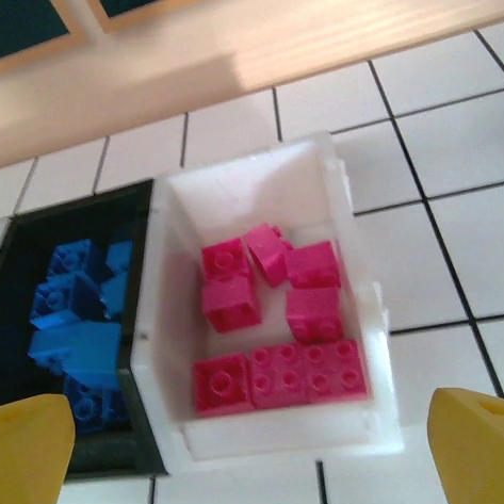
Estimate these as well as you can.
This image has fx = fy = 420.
Reading the picture like a line of English text, which of the blue lego near <66, 298> or the pink lego near <310, 265> would you reach last?
1. the blue lego
2. the pink lego
Answer:
2
If x increases rightward in the image, is the image x of the pink lego near <310, 265> minus the image x of the blue lego near <66, 298> negative or positive?
1. positive
2. negative
Answer:
1
